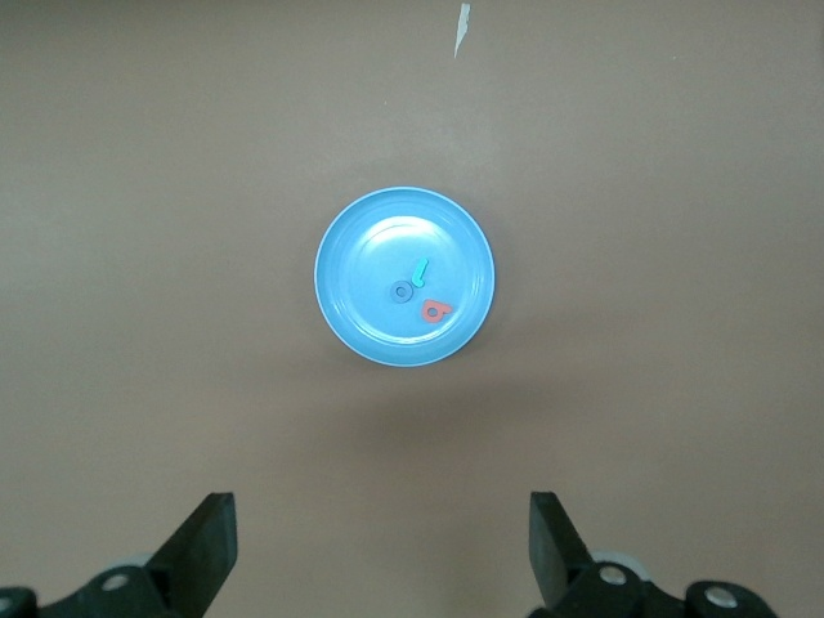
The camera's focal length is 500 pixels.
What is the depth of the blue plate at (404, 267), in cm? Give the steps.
True size: about 19.7 cm
Opposite edges: (404, 187), (404, 366)
Size in the image = 366 - 187 = 179 px
Distance from the camera = focal length * true size / size in the image = 500 * 19.7 / 179 = 55.0 cm
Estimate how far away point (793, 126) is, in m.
0.53
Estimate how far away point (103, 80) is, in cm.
54.9
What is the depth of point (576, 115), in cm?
53.7
